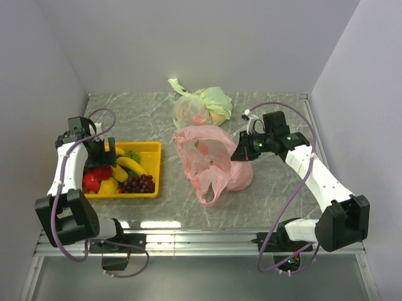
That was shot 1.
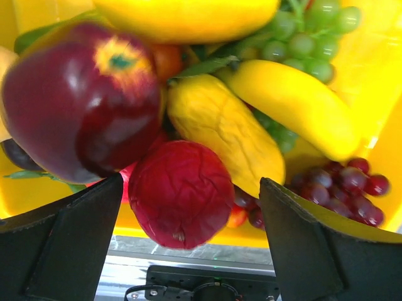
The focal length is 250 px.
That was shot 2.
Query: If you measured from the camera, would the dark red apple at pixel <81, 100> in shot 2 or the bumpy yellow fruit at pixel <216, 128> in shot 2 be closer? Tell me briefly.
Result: I'd say the dark red apple.
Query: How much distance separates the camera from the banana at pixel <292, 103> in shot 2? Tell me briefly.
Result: Maybe 6.4 inches.
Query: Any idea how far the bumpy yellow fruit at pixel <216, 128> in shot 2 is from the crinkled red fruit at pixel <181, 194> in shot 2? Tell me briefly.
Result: About 2.2 inches, straight-line.
